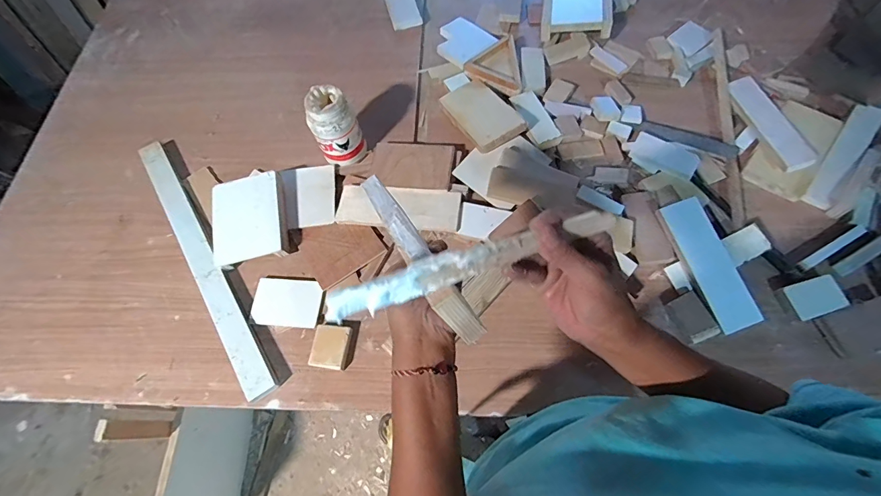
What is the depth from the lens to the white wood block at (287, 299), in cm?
63.6
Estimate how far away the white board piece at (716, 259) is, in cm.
59.6
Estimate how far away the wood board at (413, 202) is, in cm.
68.1
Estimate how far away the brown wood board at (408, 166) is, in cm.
71.3
